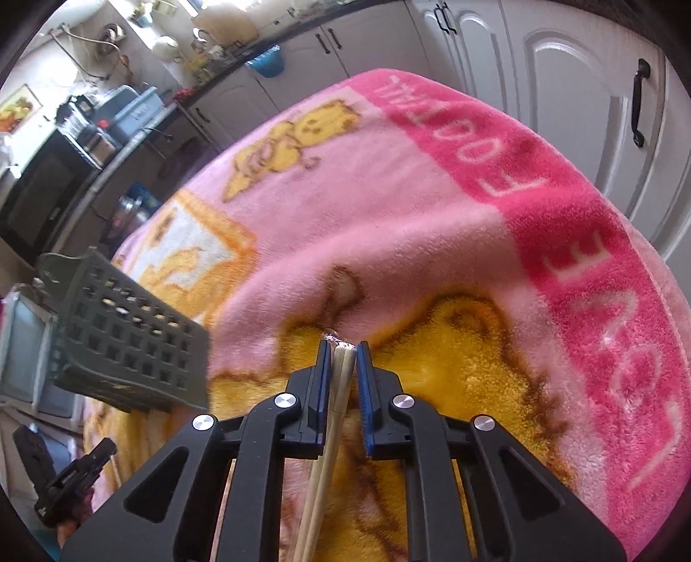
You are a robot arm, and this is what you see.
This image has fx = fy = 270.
Is pixel x=497, y=293 less than 20 cm from the camera? Format: JSON Answer: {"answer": true}
How far from the camera would you say pixel x=155, y=248 is, in cm? Format: JSON Answer: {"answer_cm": 37.5}
Which is the more faraway one, pixel x=164, y=458 or pixel x=378, y=96? Format: JSON Answer: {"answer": "pixel x=378, y=96"}
30 cm — is pixel x=207, y=341 closer than that to the camera? Format: JSON Answer: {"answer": true}
What depth would a depth sensor at the camera report for pixel x=135, y=274, in cm? Format: JSON Answer: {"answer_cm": 38.0}
How much distance lies between pixel x=155, y=248 and pixel x=135, y=274, point to point, in cm? Format: JSON Answer: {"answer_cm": 7.0}
What distance is pixel x=451, y=324 from the camera at, in cm? Format: JSON Answer: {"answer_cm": 12.7}
How long would a straight line from pixel x=451, y=324 to pixel x=497, y=293 be, in cm? Format: JSON Answer: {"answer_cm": 3.0}
